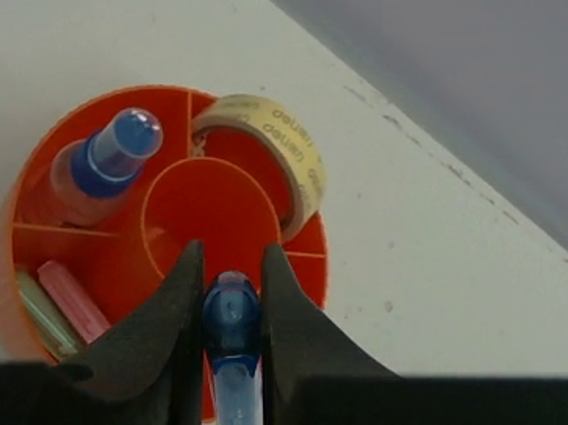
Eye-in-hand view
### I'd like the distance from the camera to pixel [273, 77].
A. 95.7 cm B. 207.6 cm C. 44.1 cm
C

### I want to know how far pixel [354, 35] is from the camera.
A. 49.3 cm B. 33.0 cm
A

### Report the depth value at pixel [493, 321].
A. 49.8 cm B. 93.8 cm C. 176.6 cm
A

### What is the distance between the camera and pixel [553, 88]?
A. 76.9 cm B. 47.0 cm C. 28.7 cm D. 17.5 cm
B

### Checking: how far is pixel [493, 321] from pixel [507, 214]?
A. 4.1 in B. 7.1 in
A

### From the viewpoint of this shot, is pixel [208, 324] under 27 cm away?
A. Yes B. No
A

